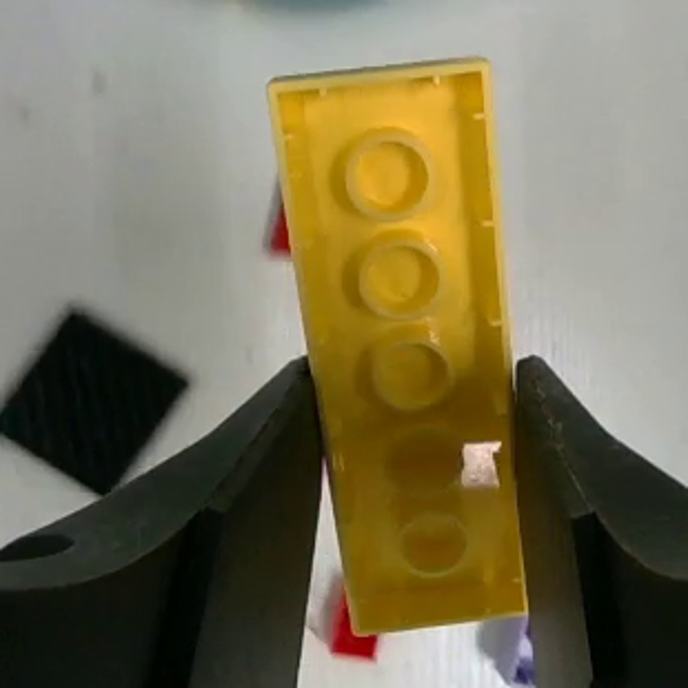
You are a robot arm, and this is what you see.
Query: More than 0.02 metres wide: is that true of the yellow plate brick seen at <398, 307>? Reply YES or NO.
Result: YES.
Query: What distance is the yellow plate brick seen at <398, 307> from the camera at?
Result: Roughly 132 millimetres.
